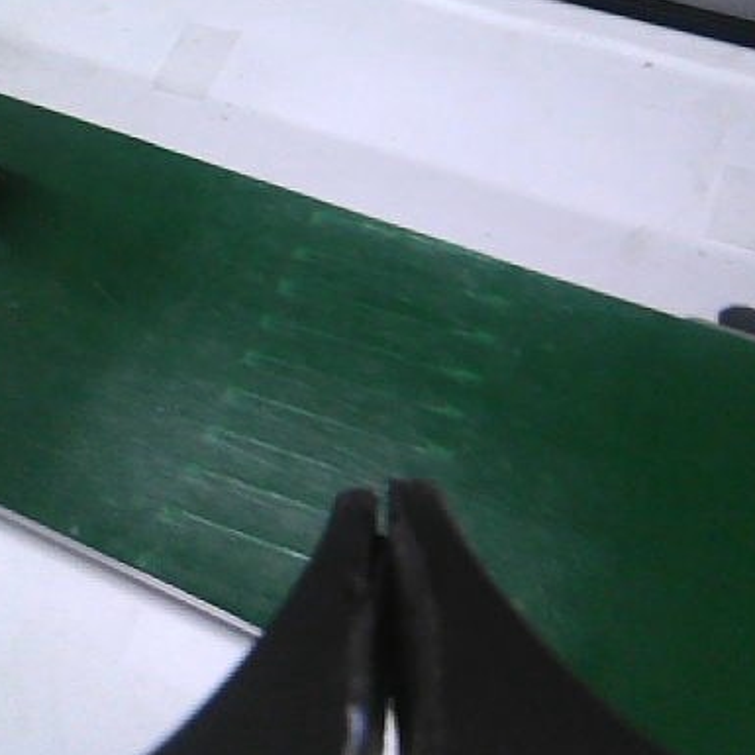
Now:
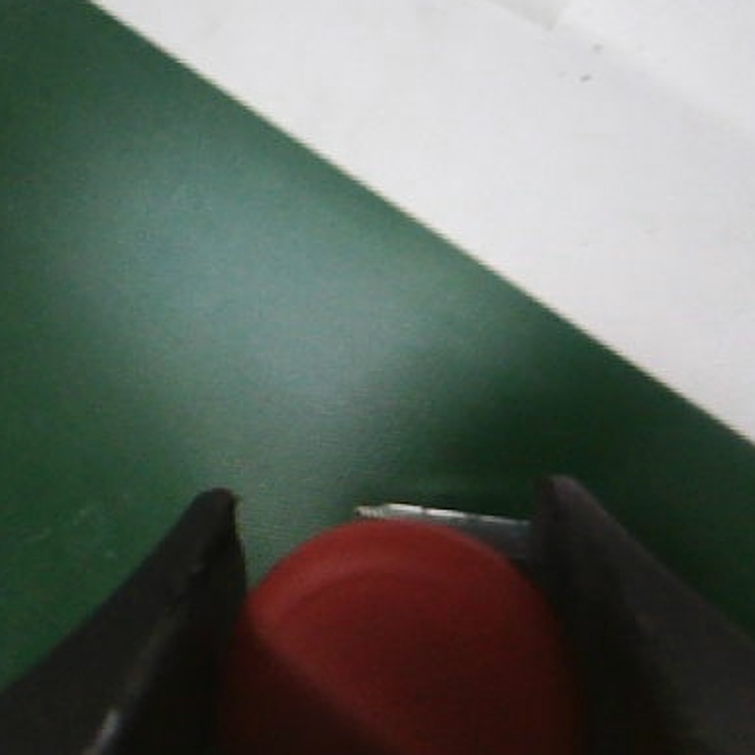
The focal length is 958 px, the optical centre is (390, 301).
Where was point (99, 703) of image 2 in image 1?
on the gripper
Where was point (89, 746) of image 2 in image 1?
on the gripper
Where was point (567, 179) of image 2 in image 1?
[237, 157]
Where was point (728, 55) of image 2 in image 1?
[314, 90]
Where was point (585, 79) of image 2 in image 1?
[242, 112]
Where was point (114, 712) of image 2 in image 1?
on the gripper
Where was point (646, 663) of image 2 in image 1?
on the gripper
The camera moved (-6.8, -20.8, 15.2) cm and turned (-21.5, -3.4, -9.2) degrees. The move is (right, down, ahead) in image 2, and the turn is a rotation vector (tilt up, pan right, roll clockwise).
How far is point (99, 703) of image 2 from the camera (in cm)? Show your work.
Same point in image 1: it moves with the camera, so can't triangulate
Depth by eye ≈ 7.2 cm
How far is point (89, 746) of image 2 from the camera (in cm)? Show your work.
Same point in image 1: it moves with the camera, so can't triangulate
Depth by eye ≈ 6.7 cm
